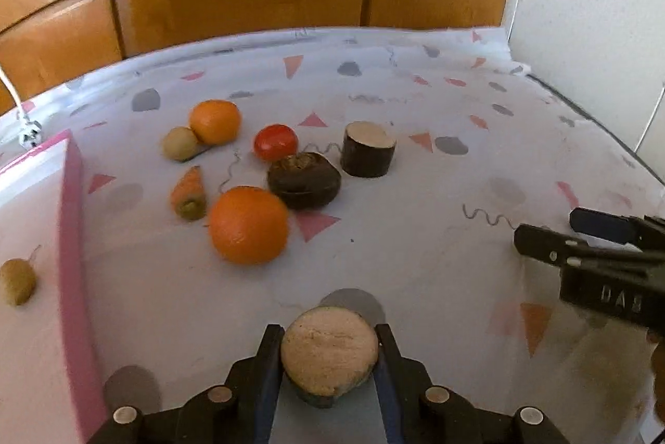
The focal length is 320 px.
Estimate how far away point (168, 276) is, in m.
0.144
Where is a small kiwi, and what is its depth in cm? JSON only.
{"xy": [179, 144], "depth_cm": 20.3}
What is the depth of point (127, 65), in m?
0.316
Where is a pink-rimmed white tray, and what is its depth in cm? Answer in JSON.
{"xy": [74, 250], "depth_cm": 13.6}
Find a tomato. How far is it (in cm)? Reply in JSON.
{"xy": [276, 142], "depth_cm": 20.2}
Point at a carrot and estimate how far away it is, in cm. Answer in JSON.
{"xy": [189, 196], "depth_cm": 16.2}
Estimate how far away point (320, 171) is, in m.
0.177
